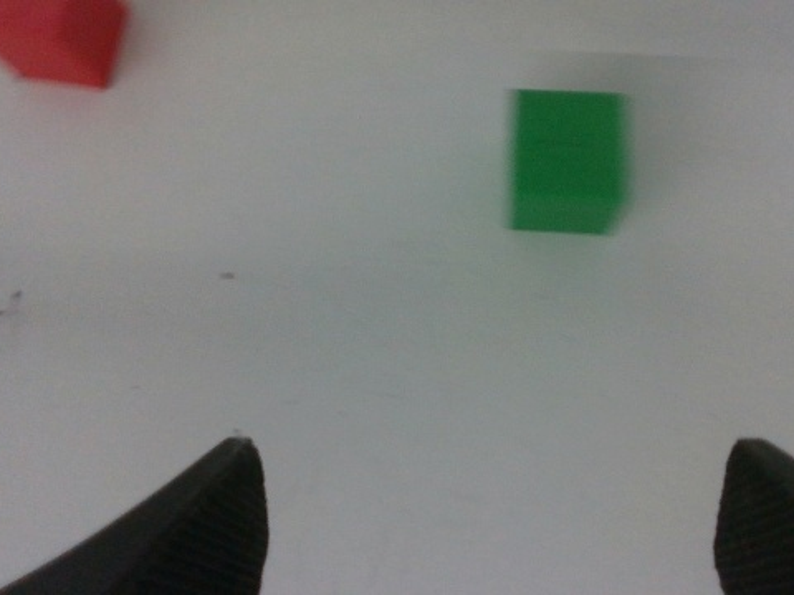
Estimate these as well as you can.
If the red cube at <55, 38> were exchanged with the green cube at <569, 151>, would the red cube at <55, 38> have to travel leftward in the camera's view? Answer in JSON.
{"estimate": "no"}
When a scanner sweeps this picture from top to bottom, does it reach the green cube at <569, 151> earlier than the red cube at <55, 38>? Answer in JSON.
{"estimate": "no"}
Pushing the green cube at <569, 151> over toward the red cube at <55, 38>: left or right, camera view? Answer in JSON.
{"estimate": "left"}
